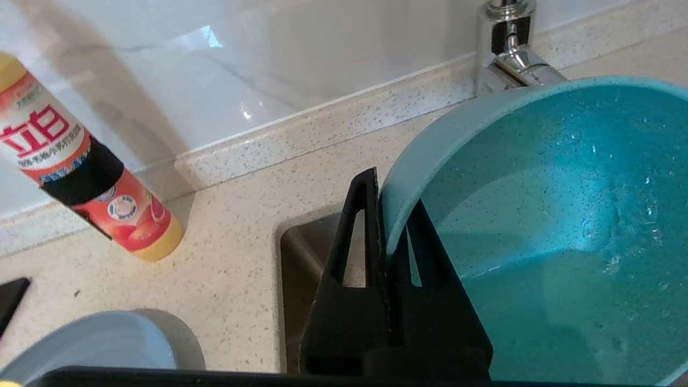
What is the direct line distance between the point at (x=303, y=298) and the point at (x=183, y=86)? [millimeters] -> Close to 240 millimeters.
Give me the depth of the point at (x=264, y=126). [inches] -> It's about 15.4 inches away.
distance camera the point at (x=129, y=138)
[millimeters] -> Close to 378 millimeters.
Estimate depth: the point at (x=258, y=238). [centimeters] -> 34.4 centimeters or so.
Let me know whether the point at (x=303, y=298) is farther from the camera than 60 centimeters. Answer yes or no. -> No
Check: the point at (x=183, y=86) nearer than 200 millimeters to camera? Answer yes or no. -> No
